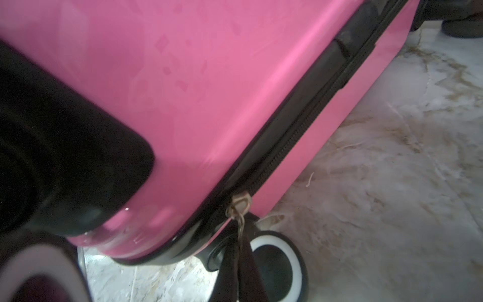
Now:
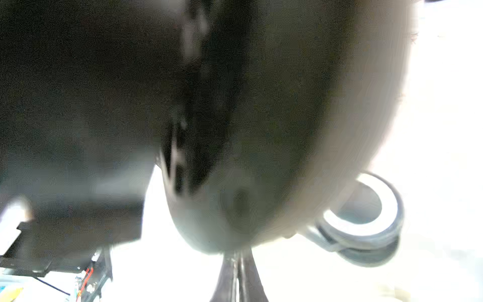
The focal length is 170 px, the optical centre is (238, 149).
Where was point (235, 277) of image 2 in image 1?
moved
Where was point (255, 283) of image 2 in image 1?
moved
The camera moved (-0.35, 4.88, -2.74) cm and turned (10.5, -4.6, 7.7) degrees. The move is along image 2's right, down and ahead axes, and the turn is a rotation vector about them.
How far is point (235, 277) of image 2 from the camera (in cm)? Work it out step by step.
Match in image 1: it moved, so can't triangulate
Estimated depth ≈ 6.7 cm
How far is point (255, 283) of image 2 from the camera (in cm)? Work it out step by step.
Match in image 1: it moved, so can't triangulate
Estimated depth ≈ 6.4 cm
